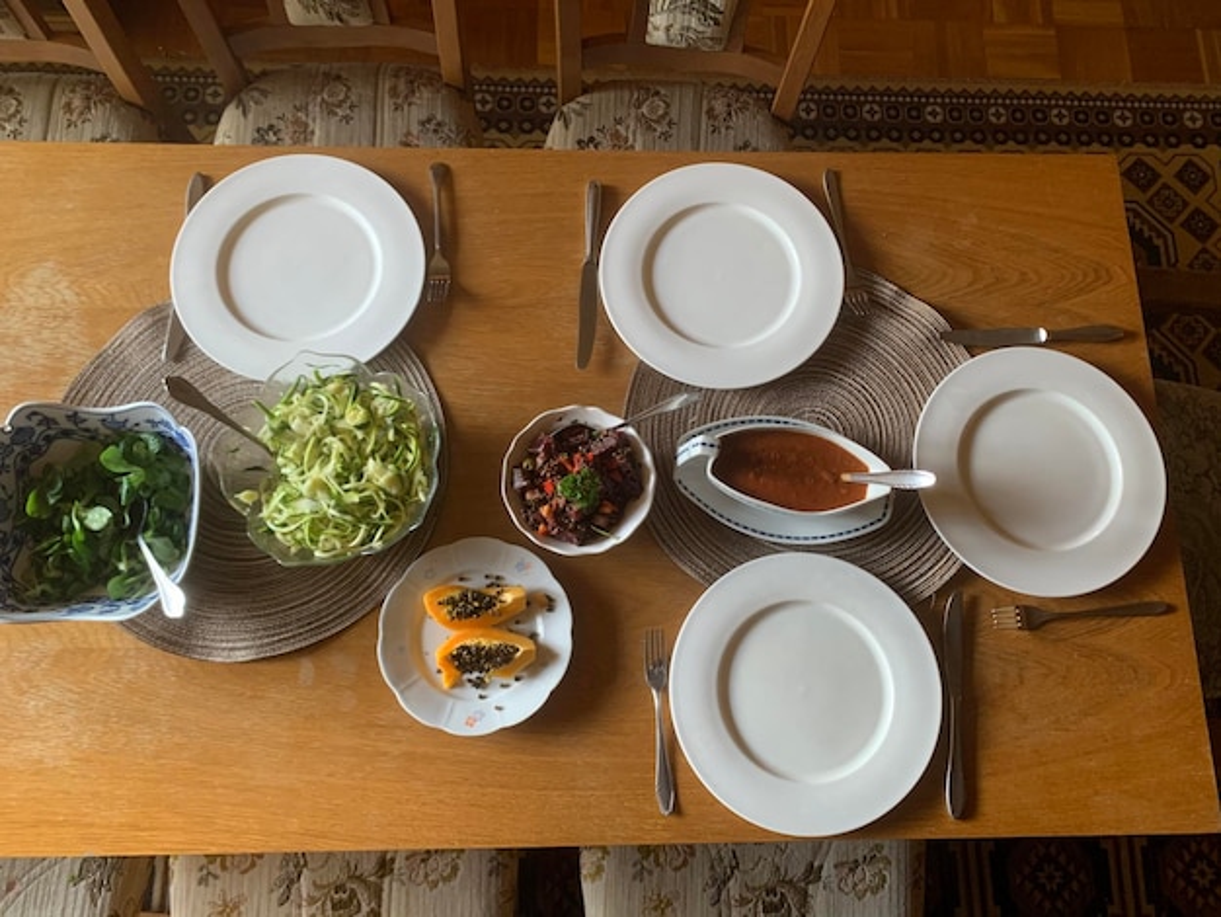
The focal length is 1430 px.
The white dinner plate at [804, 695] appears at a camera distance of 1.39 m.
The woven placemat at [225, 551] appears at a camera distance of 1.42 m.
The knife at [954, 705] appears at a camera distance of 1.40 m.
